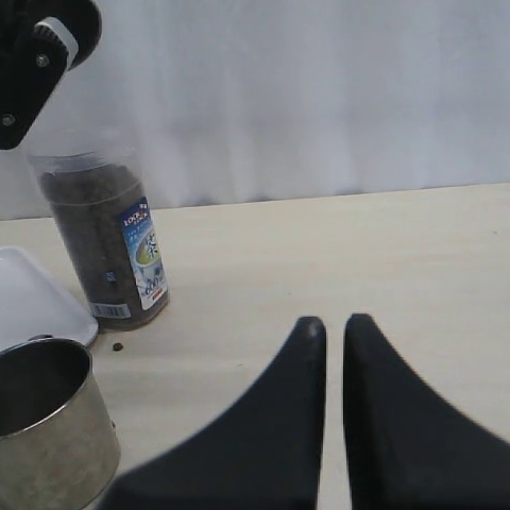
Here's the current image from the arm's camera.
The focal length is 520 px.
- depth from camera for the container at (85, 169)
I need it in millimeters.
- 404 mm.
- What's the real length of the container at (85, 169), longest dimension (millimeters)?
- 179 mm.
